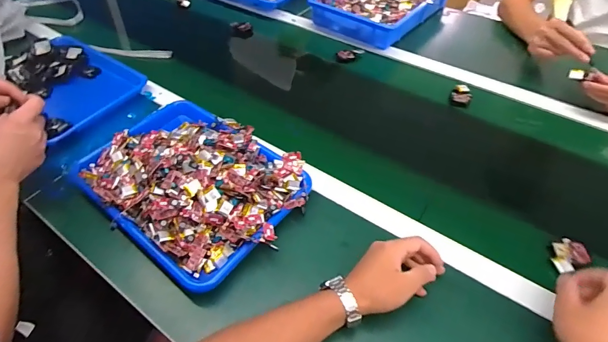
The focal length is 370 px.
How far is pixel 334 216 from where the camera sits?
56.9 centimetres

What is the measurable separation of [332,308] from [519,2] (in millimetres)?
923

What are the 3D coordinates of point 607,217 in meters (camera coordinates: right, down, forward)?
(0.774, 0.120, 1.032)

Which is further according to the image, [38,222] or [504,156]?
[504,156]

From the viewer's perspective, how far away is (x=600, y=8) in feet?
2.992

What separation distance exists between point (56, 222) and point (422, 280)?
56.5 cm

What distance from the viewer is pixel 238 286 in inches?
19.95

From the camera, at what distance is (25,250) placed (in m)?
0.597

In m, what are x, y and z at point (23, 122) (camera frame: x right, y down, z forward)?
(-0.373, -0.064, 0.466)

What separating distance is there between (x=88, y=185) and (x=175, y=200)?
15.3 centimetres

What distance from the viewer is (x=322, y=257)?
53.3cm

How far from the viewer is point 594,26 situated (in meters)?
0.925

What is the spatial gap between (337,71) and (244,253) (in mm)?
1213

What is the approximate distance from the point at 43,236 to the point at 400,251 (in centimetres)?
58.3

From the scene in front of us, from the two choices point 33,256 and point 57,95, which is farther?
point 57,95

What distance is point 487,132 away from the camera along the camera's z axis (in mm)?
1270

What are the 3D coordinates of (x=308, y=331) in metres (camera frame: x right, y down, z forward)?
(0.003, 0.175, 0.414)

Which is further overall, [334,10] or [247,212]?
[334,10]

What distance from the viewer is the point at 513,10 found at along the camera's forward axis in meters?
0.969

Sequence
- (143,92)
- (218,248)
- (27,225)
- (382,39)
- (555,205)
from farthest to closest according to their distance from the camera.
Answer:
(555,205) → (382,39) → (143,92) → (27,225) → (218,248)

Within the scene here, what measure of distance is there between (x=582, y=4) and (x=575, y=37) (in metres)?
0.284

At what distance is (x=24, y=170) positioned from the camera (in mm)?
483

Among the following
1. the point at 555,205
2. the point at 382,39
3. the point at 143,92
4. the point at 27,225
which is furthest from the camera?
the point at 555,205
